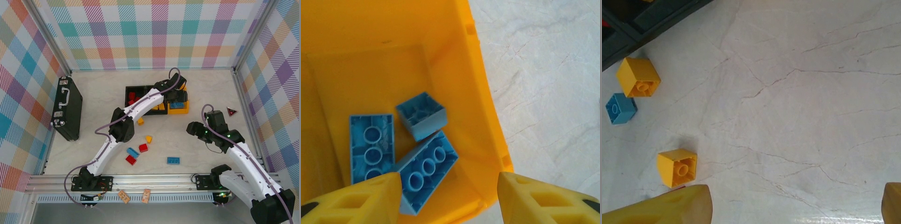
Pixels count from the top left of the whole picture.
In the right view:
Prompt: What gripper opening do I need for the small blue brick @ (622, 107) in centimeters? Tell me briefly.
Response: Probably around 4.1 cm.

Prompt: If I'm looking through this camera, how far away is the small blue brick @ (622, 107) in centimeters? Tell me briefly.
Response: Approximately 34.8 cm.

